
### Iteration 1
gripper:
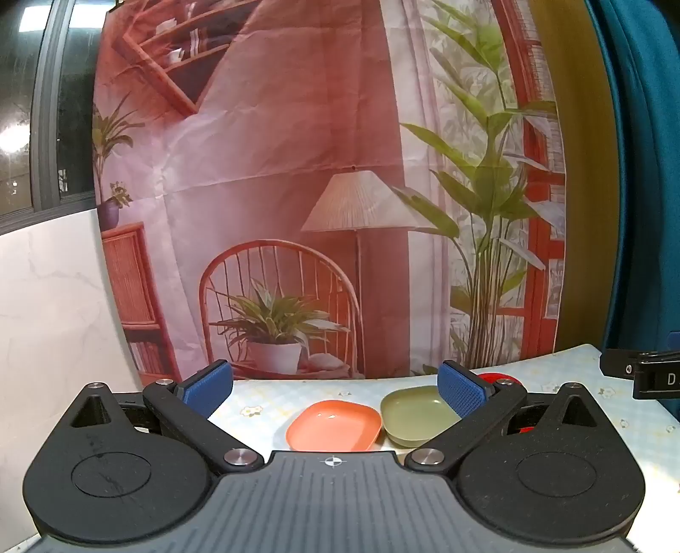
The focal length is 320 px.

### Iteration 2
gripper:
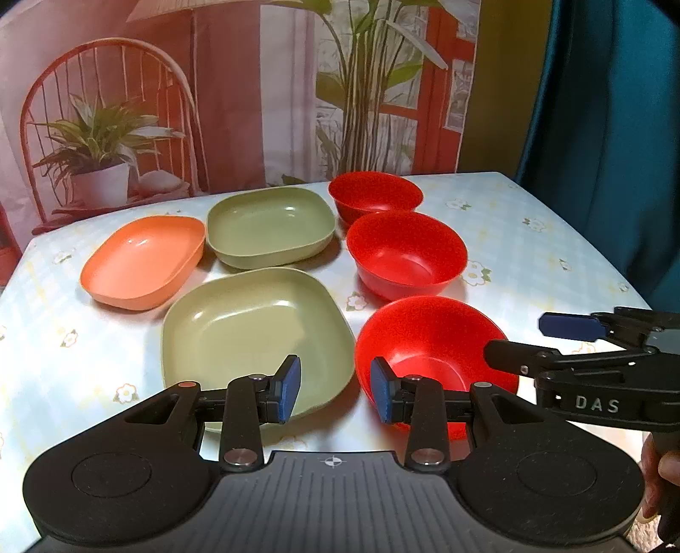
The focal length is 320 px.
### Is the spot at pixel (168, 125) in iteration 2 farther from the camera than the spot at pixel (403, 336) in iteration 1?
no

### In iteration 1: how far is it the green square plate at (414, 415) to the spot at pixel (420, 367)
22.4 cm

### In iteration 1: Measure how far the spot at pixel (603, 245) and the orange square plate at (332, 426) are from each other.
82.7 cm

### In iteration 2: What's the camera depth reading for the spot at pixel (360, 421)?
21.4 cm

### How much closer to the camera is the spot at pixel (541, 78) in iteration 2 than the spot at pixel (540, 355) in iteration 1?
16.2 cm

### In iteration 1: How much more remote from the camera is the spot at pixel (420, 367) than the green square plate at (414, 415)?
21.1 cm

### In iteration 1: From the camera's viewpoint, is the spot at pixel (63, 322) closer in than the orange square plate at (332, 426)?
no

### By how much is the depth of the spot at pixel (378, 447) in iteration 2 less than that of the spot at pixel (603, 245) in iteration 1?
42.8 cm

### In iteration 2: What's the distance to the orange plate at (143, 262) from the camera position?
33.9 cm

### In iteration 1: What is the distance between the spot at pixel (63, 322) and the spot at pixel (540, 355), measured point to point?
139.6 cm

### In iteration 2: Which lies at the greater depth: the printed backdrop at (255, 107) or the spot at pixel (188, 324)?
the printed backdrop at (255, 107)

